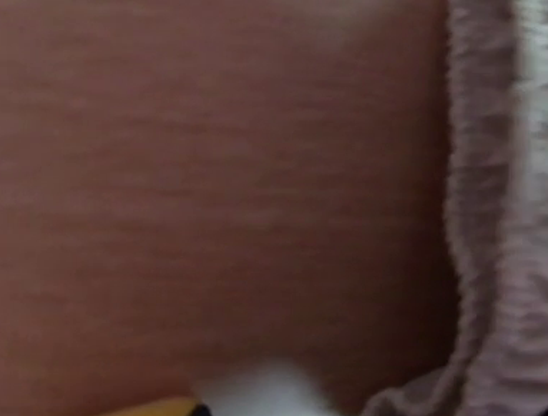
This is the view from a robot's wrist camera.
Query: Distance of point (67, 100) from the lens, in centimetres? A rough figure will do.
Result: 8
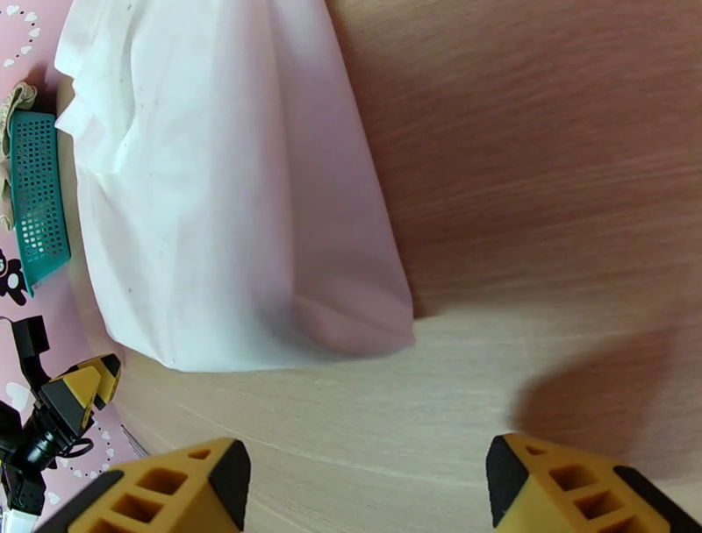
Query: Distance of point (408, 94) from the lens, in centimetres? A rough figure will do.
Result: 9
